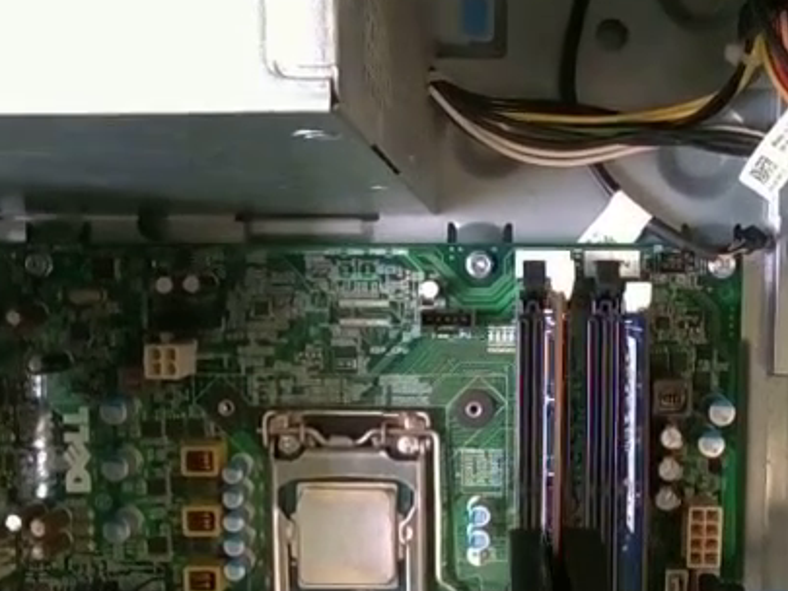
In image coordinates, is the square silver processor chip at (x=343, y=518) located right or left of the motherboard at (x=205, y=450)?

right

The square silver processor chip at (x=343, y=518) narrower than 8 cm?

yes

